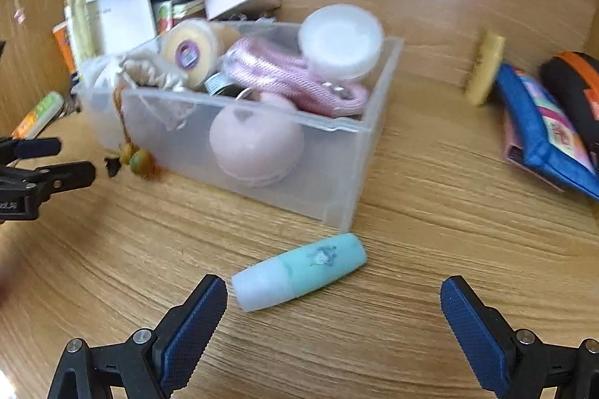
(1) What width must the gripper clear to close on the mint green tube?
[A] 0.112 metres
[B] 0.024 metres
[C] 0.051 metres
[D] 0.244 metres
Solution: B
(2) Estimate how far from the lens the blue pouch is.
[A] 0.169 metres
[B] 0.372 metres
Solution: A
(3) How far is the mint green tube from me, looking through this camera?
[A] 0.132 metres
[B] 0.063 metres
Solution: A
